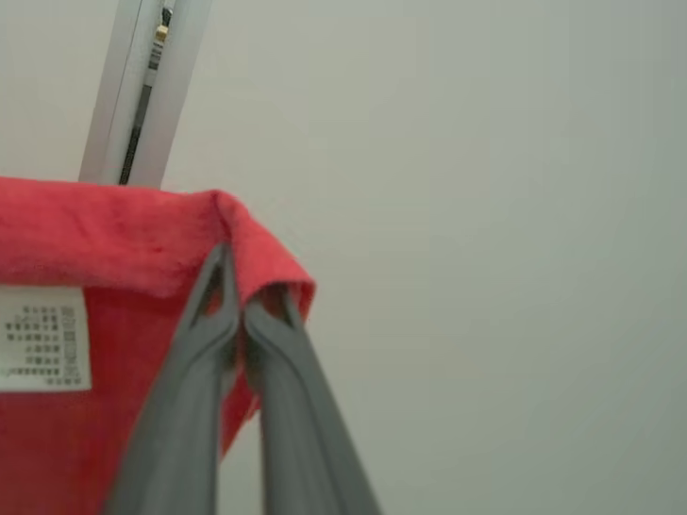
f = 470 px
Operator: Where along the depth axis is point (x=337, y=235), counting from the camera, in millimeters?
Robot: That's 478 mm.
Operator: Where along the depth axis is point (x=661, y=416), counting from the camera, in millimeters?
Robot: That's 600 mm.
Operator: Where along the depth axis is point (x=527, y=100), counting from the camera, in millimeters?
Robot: That's 484 mm.
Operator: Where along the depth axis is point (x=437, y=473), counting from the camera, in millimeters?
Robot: That's 567 mm.
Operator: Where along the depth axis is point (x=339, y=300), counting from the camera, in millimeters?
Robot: That's 494 mm.
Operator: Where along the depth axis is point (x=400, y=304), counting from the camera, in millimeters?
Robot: That's 509 mm.
